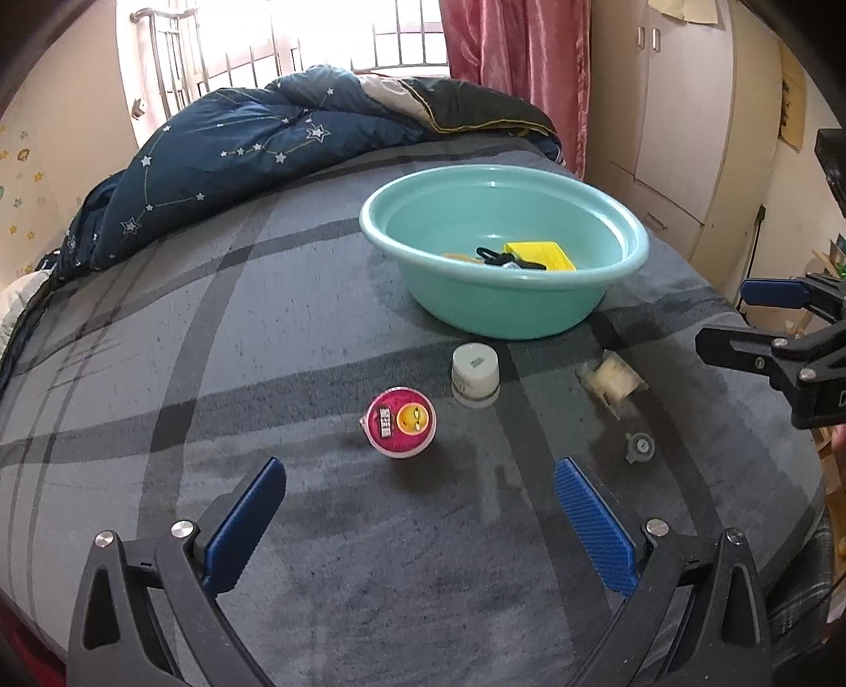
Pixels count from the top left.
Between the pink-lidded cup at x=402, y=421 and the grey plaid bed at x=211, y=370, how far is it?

0.212 metres

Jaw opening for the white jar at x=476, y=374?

0.034 metres

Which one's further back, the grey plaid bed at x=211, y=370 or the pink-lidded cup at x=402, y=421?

the grey plaid bed

